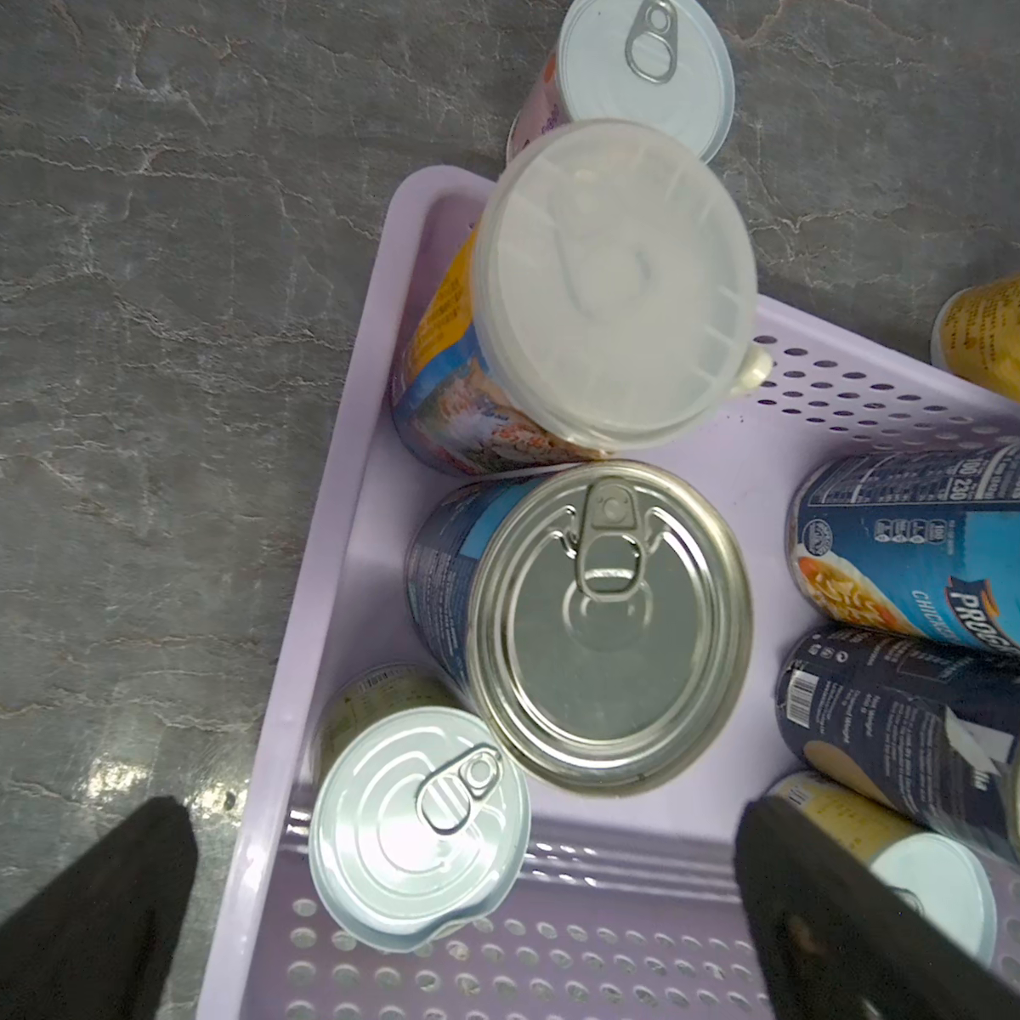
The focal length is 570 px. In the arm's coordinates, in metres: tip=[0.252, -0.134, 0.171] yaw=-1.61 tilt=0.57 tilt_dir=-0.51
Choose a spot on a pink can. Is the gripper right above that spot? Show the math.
Pink can: pixel (637, 61)
Going straight down, the gripper lands at: (354, 640)
Error right in the picture ≈ 0.101 m
Error up in the picture ≈ 0.211 m
Picture right, in the arm's axes = (cos(yaw), sin(yaw)) = (cos(-1.61), sin(-1.61)) = (-0.039, -0.999)
Picture up, in the arm's axes = (-sin(yaw), cos(yaw)) = (0.999, -0.039)
Move = error right · picture right + error up · picture up = 0.101 · (-0.039, -0.999) + 0.211 · (0.999, -0.039) = (0.207, -0.109) m
Goal = tip + move = (0.252, -0.134) + (0.207, -0.109) = (0.459, -0.243) m
Distance to move = √(0.207² + (-0.109)²) = 0.234 m
Lined up (within 0.02 m)? 0.234 ≥ 0.02, so no
